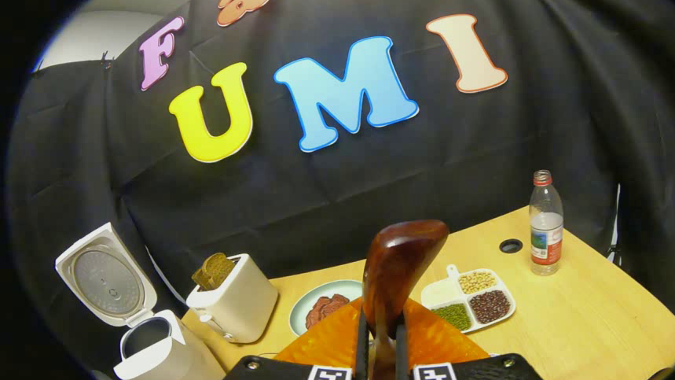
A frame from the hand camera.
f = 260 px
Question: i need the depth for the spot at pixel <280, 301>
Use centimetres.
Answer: 62.1

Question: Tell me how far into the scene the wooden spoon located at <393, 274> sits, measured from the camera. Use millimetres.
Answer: 89

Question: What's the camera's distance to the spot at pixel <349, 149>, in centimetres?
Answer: 70.0

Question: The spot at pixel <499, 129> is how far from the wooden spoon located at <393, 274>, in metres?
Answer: 0.716

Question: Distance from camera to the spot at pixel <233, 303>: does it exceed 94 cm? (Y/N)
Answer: N

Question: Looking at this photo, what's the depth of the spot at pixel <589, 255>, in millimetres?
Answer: 284

